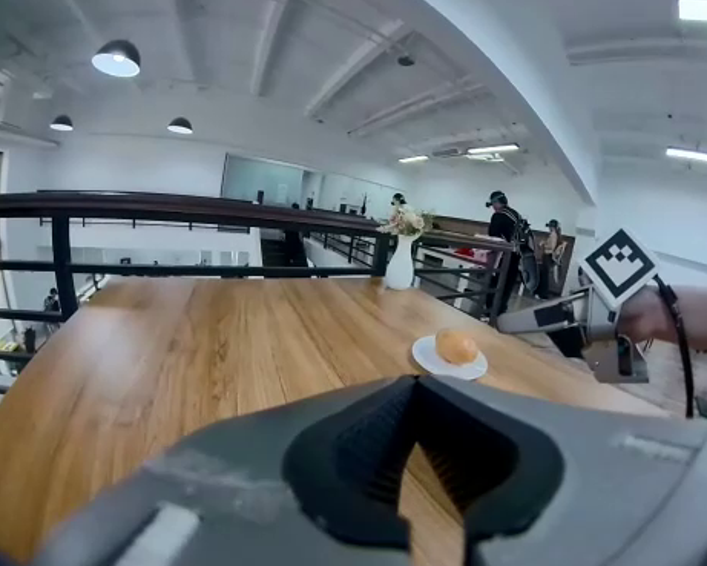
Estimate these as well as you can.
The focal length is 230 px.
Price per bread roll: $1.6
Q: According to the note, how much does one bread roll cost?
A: $1.6 per roll
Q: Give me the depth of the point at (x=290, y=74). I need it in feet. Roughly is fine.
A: roughly 11 ft
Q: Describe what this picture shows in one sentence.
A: A gripper's dark jaws are in front of a wooden table holding a bread bun on a white plate and a white vase of flowers, with another hand-held device at the right and people beyond a railing in a large white room.
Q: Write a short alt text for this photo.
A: Gripper view of a wooden table with a bun on a plate and a vase of flowers beside a railing.
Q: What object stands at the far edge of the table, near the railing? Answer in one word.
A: Vase
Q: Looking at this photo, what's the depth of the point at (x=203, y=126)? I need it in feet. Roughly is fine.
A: roughly 13 ft
